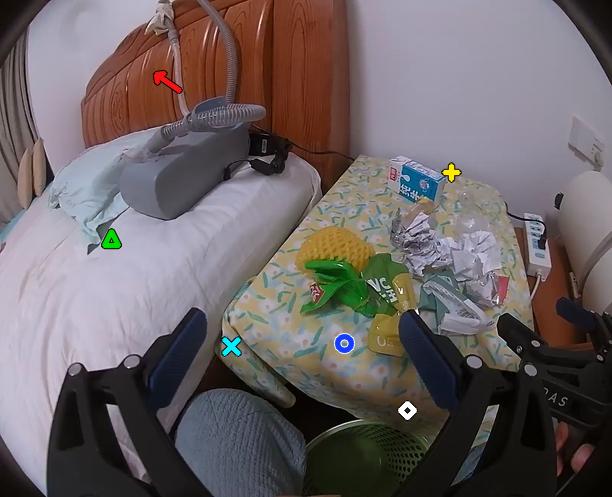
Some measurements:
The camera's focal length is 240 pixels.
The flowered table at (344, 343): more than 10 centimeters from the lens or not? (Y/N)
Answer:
Y
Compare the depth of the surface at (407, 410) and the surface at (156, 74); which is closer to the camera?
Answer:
The surface at (407, 410)
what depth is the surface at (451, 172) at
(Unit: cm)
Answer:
50.2 centimeters
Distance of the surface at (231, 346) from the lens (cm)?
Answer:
26.4 centimeters
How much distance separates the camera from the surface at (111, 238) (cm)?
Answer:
30.7 centimeters
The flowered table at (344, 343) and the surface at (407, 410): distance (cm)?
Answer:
10.7 centimeters
